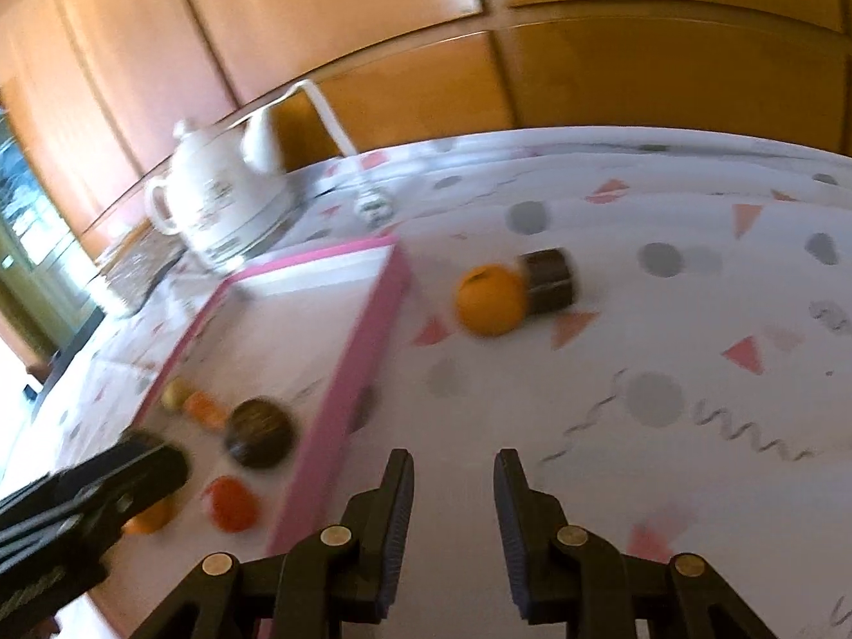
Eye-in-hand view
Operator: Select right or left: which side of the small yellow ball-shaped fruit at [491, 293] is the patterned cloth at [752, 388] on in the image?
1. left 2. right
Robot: 2
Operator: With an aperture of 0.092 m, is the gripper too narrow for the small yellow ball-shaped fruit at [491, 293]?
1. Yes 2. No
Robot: 2
